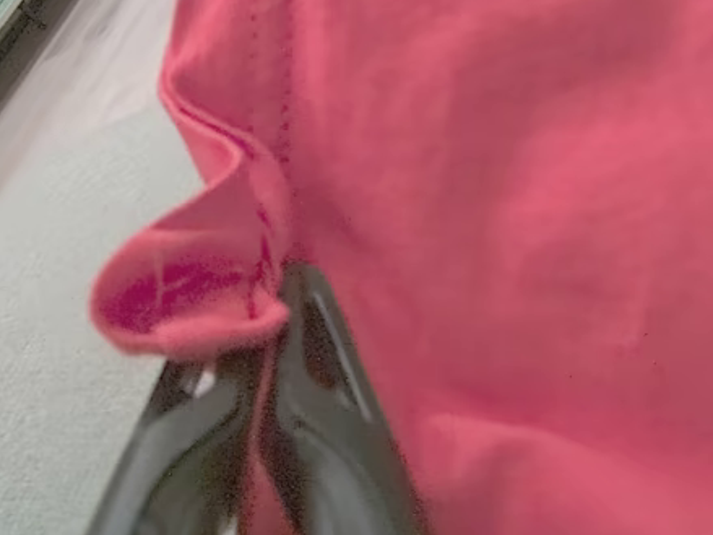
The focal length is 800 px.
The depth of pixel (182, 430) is 3.1 in.
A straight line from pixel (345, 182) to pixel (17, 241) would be 15.7 in long.
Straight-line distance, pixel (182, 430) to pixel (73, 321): 11.3 in.
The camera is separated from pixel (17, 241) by 18.2 in.
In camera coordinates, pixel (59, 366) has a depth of 12.8 in.
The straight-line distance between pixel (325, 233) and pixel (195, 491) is 2.2 in.
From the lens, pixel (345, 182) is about 4.7 in away.
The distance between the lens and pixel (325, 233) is 4.7 in.
